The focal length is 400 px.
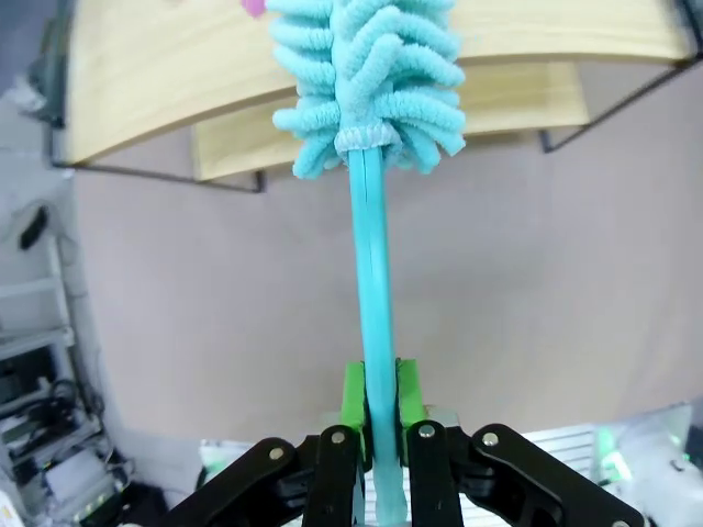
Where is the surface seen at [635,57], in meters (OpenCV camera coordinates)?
(0.145, -0.111, 0.149)

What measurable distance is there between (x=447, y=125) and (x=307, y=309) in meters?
0.461

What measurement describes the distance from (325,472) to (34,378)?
218.2cm

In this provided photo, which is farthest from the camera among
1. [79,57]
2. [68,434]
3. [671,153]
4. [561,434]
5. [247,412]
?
[68,434]

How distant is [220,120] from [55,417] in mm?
2020

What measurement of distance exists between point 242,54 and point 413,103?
0.412 feet

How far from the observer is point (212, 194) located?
56.4 cm

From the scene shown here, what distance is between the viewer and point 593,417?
500 mm

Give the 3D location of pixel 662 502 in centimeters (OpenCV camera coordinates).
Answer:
(49.6, 37.6, 42.3)

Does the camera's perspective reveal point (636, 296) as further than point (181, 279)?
No

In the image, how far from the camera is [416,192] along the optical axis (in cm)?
51.2

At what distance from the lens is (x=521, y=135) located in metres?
0.477

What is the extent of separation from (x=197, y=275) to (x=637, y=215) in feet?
2.157

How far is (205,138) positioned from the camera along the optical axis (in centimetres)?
38.6

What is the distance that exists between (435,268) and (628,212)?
29.0 cm

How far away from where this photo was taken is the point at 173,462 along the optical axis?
1.702 meters

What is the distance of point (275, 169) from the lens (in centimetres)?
54.3

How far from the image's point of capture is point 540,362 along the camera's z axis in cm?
50.7

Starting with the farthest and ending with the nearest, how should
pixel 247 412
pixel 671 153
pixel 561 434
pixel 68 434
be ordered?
pixel 68 434 > pixel 561 434 > pixel 247 412 > pixel 671 153

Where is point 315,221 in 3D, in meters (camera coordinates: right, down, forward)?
(-0.056, -0.067, 0.541)

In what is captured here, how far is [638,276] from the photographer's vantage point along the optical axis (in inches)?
18.36

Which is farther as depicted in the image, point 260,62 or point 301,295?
point 301,295

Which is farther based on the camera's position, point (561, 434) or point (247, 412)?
point (561, 434)
